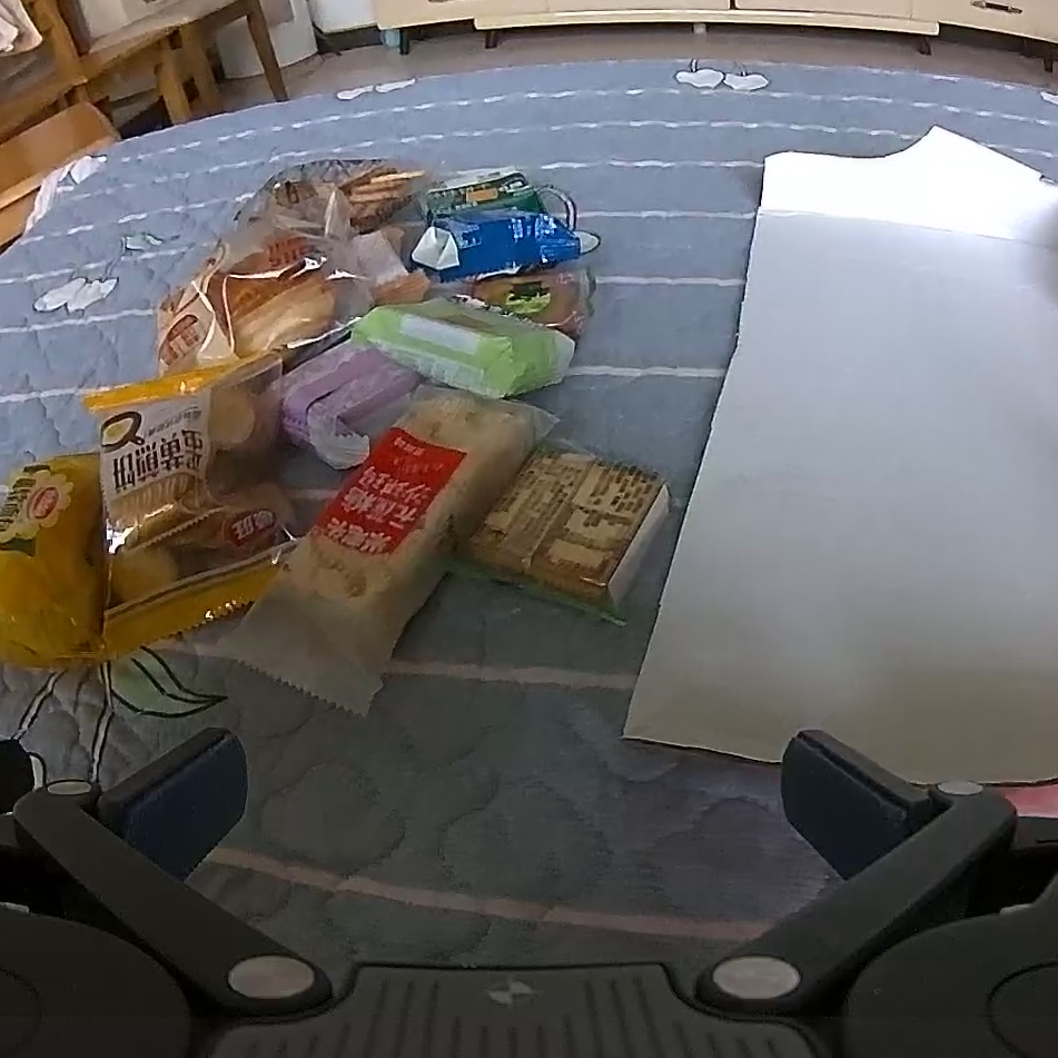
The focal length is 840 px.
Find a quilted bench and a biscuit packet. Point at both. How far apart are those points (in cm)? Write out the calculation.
Quilted bench: at (455, 812), depth: about 15.8 cm
Biscuit packet: at (572, 529), depth: about 19.1 cm
Difference across the image: about 6.1 cm
Depth difference = 19.1 - 15.8 = 3.3 cm
Distance = sqrt(difference across the image^2 + depth difference^2) = sqrt(6.1^2 + 3.3^2) = 6.9 cm
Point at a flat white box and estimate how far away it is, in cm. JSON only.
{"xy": [956, 456], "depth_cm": 20.4}
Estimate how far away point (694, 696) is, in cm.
16.8
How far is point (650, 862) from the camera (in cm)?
14.6
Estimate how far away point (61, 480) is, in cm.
20.7
